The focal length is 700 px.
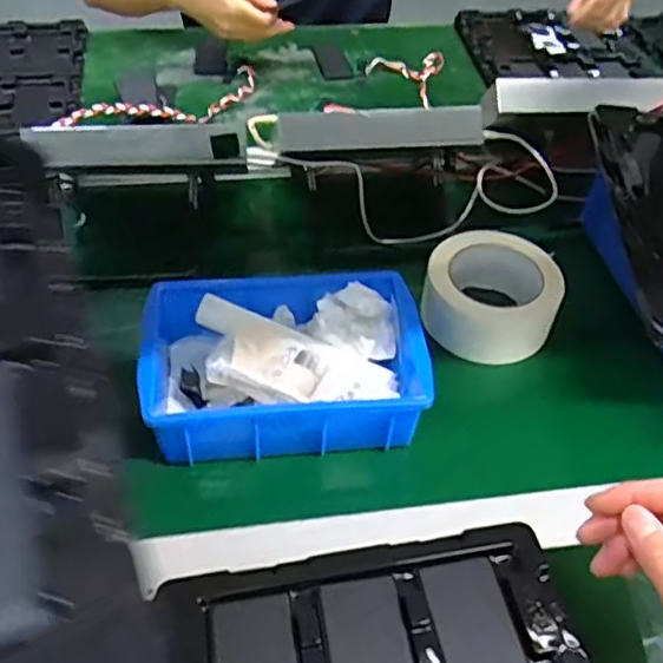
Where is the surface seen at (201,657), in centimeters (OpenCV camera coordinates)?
(-6.7, 16.7, 35.9)

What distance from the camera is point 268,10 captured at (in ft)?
2.692

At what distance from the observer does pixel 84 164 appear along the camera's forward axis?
607mm

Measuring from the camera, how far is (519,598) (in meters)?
0.384

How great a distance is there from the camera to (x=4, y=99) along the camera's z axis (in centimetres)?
79.8

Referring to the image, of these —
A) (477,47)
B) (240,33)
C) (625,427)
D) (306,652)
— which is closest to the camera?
(306,652)

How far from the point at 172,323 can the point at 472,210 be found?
0.312m

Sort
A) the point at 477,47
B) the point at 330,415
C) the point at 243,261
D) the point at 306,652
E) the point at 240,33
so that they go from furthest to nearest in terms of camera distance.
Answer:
the point at 477,47, the point at 240,33, the point at 243,261, the point at 330,415, the point at 306,652

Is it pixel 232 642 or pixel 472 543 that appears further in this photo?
pixel 472 543

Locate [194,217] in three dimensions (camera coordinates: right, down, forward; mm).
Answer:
(-133, -110, 681)

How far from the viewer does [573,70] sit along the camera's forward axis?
901mm

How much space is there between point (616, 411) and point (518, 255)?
154 mm

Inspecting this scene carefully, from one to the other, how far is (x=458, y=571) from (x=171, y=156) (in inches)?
16.44

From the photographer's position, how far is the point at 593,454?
0.578 meters

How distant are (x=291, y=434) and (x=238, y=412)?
43 mm

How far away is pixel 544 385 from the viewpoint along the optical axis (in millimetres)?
600

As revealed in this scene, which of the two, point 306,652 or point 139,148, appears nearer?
point 306,652

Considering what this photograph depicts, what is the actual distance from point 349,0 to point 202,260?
0.520 metres

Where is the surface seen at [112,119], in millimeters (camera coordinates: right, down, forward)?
(-229, -222, 735)

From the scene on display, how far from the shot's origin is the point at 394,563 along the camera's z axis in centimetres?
39.9

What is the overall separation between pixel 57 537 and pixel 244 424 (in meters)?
0.265

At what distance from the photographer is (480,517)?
469 millimetres

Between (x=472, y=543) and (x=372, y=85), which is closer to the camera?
(x=472, y=543)
